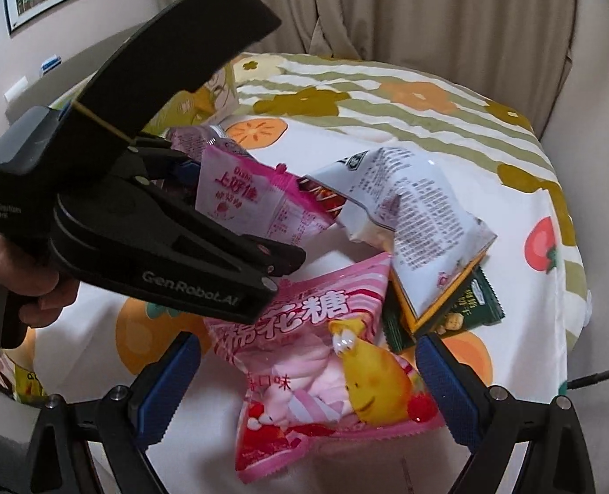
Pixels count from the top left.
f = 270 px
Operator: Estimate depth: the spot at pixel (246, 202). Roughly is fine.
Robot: about 0.15 m
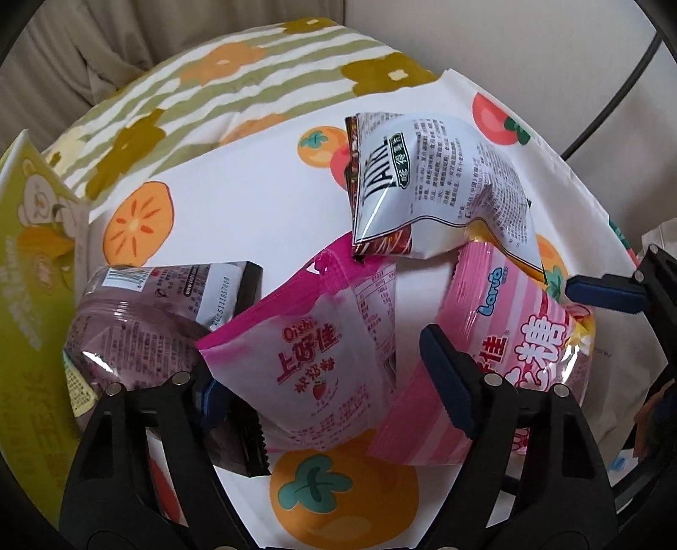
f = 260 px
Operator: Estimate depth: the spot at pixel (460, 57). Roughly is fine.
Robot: about 0.54 m
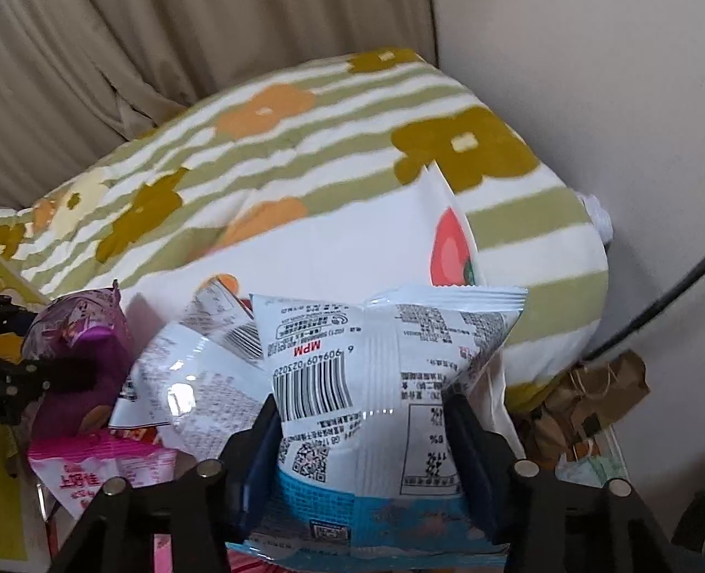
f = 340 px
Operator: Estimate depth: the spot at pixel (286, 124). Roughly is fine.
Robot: about 0.72 m
